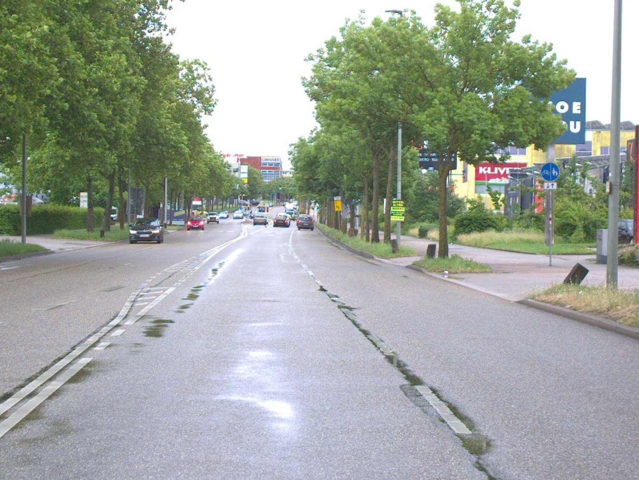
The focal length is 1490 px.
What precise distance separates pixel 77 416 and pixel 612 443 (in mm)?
4078

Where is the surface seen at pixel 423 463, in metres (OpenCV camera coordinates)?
(0.64, 1.38, 9.29)

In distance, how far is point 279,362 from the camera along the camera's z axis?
1557cm

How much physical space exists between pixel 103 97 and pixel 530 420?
40.5m

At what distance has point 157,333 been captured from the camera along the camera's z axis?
62.4 ft

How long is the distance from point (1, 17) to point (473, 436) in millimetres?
34357

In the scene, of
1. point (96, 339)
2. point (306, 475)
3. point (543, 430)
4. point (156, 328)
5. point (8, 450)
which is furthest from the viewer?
point (156, 328)

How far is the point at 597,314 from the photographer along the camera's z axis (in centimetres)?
2175

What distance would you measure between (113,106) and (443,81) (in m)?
11.4

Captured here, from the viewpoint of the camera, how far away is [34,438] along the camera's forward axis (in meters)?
10.3

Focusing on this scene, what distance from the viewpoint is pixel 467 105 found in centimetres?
4332

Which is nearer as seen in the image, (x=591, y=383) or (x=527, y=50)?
(x=591, y=383)

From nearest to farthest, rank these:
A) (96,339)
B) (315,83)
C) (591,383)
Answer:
1. (591,383)
2. (96,339)
3. (315,83)

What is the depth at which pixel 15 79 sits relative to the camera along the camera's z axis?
4293cm

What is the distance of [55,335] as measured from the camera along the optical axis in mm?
18857

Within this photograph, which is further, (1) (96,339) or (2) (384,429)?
(1) (96,339)

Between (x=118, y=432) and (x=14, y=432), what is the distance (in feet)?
2.44

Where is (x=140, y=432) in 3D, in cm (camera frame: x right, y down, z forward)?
(-126, 134, 1045)

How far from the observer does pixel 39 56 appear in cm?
4132

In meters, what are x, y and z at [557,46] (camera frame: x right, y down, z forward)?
(6.95, -5.63, 43.71)

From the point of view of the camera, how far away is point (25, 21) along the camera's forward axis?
1670 inches

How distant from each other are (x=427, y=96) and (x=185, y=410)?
33.9 m

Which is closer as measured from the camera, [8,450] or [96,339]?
[8,450]
